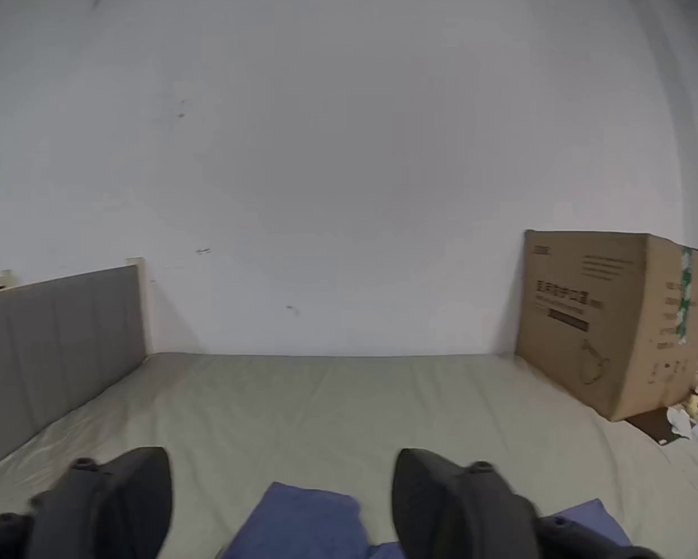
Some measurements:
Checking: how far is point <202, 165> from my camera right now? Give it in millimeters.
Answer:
1057mm
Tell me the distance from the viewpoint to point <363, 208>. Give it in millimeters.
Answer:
1135mm
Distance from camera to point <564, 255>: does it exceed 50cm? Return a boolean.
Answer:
true
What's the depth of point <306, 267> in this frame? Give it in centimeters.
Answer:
114.1cm
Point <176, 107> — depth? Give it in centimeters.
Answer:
101.5cm
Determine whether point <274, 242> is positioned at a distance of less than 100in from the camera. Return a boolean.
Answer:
true
